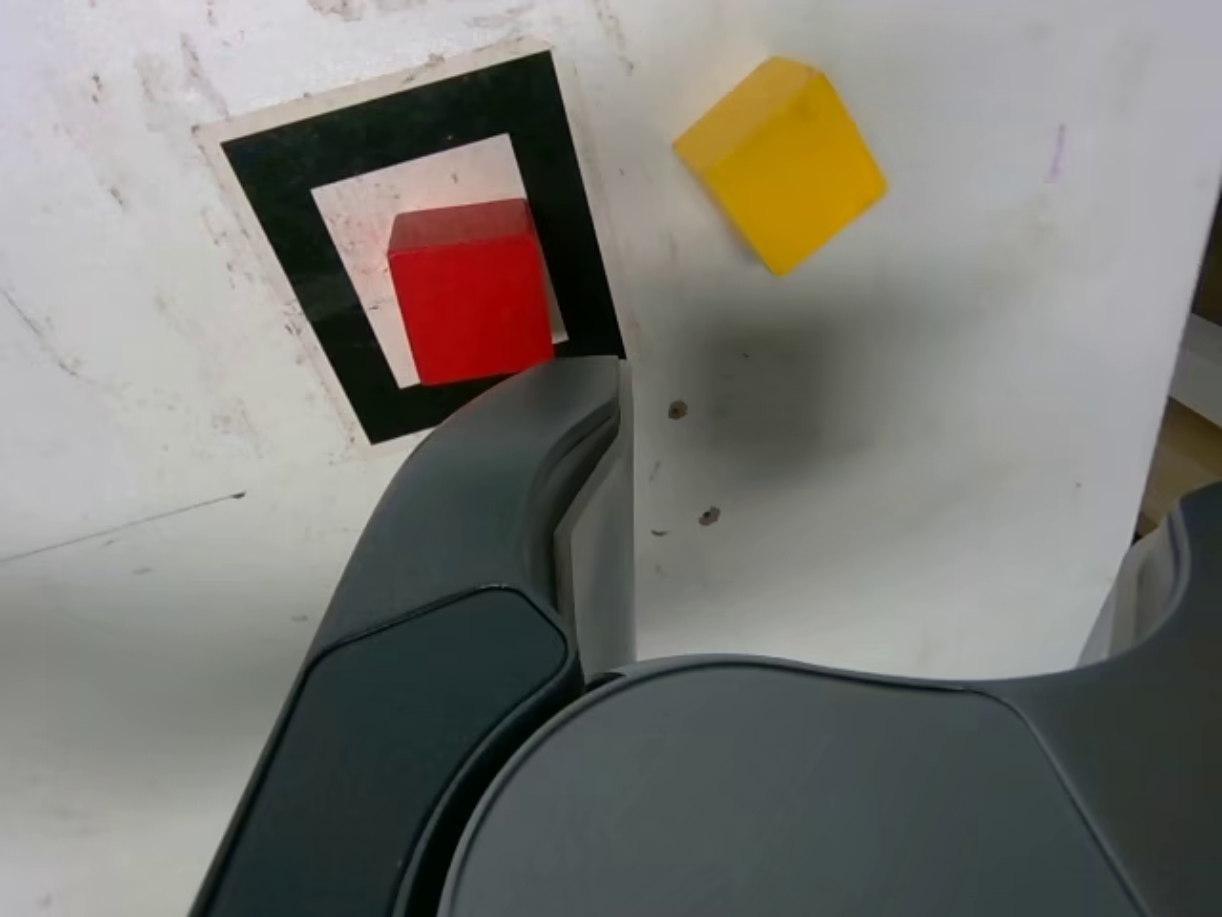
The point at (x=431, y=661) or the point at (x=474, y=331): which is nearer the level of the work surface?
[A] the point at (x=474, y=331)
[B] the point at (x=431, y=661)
A
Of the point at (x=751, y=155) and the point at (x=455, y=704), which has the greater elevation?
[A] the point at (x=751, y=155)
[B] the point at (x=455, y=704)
B
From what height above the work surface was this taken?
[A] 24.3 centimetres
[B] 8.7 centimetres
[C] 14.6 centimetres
A
